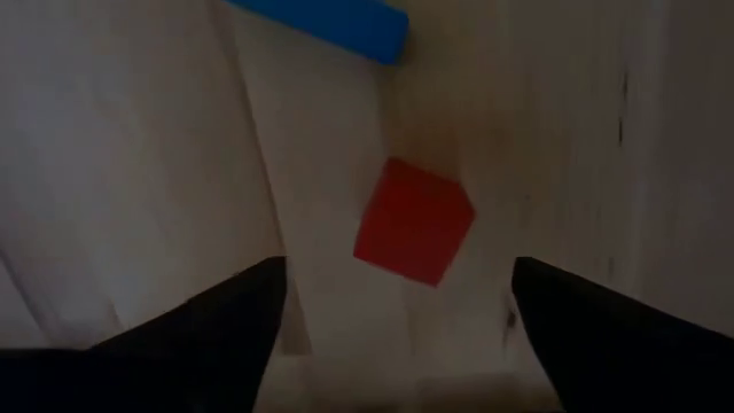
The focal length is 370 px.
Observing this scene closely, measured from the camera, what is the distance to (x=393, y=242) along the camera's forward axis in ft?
0.40

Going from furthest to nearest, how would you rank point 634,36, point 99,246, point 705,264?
point 99,246 → point 705,264 → point 634,36

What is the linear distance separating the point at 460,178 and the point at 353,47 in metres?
0.06

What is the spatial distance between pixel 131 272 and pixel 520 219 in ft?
0.56

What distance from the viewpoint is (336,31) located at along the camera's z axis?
0.10 meters

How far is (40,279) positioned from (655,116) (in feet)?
0.87

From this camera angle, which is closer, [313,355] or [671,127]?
[671,127]

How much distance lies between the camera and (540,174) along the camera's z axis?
136mm

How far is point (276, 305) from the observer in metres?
0.10

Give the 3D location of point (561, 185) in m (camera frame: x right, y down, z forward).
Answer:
(0.071, -0.009, 0.137)

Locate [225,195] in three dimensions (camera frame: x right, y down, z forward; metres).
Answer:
(-0.058, -0.006, 0.150)

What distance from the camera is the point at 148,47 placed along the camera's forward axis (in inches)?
5.19

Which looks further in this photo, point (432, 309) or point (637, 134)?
point (432, 309)

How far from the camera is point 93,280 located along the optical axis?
0.17m

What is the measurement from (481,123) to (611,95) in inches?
1.73

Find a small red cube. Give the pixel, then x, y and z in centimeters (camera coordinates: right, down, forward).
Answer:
[413,220], at (1.4, 0.3, 11.9)

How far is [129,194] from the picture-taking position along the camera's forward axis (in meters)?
0.15

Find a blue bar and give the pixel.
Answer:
(333, 24)

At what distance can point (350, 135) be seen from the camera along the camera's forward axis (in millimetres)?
137
